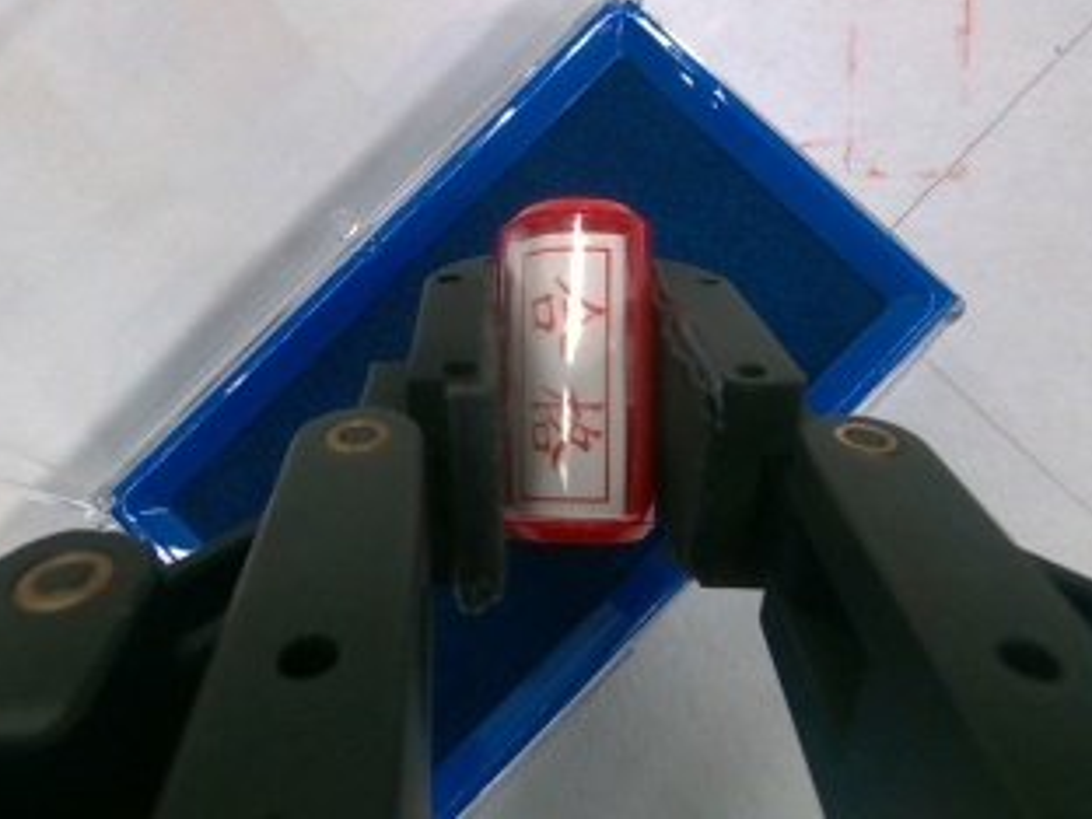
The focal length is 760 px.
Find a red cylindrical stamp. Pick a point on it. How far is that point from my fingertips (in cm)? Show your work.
Where the fingertips would meet: pixel (551, 366), depth ≈ 10.8 cm
Red cylindrical stamp: pixel (575, 239), depth ≈ 10.4 cm
Forward = object depth - fingertip depth = 10.4 - 10.8 = -0.4 cm
Right of the fingertips ≈ 0.3 cm
Down from the fingertips ≈ -1.7 cm
Total distance = sqrt(forward^2 + right^2 + down^2) = sqrt((-0.4)^2 + 0.3^2 + (-1.7)^2) = 1.8 cm
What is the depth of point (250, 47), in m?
0.158
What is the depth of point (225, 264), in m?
0.154
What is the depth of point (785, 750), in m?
0.142
